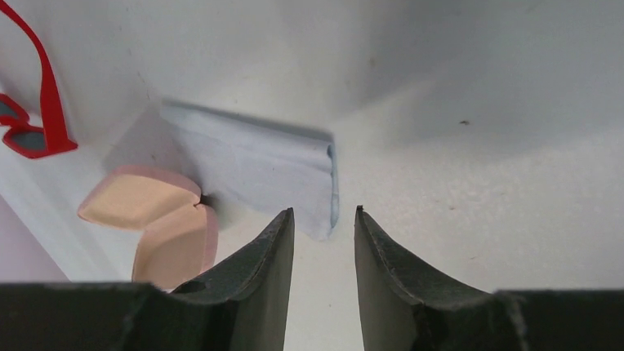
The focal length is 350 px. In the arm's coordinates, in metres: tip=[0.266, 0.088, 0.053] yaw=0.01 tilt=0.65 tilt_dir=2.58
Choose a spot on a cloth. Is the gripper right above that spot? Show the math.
Cloth: at (262, 162)
Where the gripper would land: (370, 172)
Gap right in the picture ≈ -0.073 m
Gap up in the picture ≈ -0.015 m (as if seen from straight overhead; perspective puts the point's pixel above the landing spot)
Picture right, in the arm's axes = (cos(yaw), sin(yaw)) = (cos(0.01), sin(0.01)) = (1.000, 0.010)
Picture up, in the arm's axes = (-sin(yaw), cos(yaw)) = (-0.010, 1.000)
Move = gap right × picture right + gap up × picture up = -0.073 × (1.000, 0.010) + (-0.015) × (-0.010, 1.000) = (-0.073, -0.016) m
Target = tip + move = (0.266, 0.088) + (-0.073, -0.016) = (0.193, 0.072) m
Distance to move = √((-0.073)² + (-0.016)²) = 0.075 m
Lined up (within 0.02 m)? 0.075 ≥ 0.02, so no
